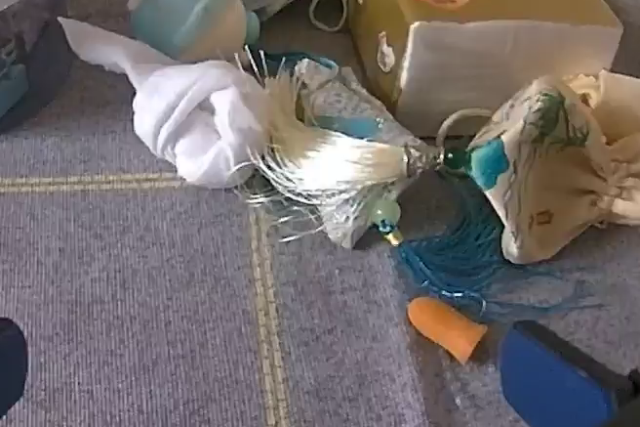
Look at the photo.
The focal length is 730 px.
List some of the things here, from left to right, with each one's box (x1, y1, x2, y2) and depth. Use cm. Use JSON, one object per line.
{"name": "white tassel", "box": [254, 71, 434, 227], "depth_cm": 24.5}
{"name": "blue tassel", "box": [396, 177, 594, 320], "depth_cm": 24.6}
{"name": "orange foam earplug", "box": [407, 296, 488, 363], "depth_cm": 22.6}

